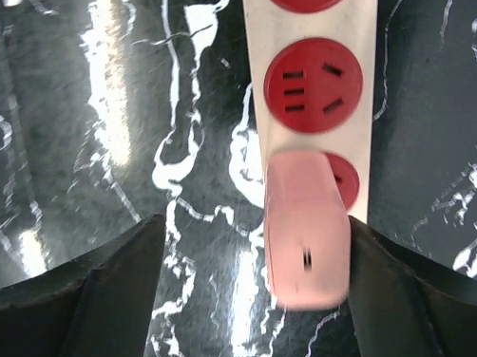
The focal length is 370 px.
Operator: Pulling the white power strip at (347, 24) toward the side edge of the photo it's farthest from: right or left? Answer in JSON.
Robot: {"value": "left"}
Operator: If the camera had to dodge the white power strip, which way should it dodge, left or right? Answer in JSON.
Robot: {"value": "left"}
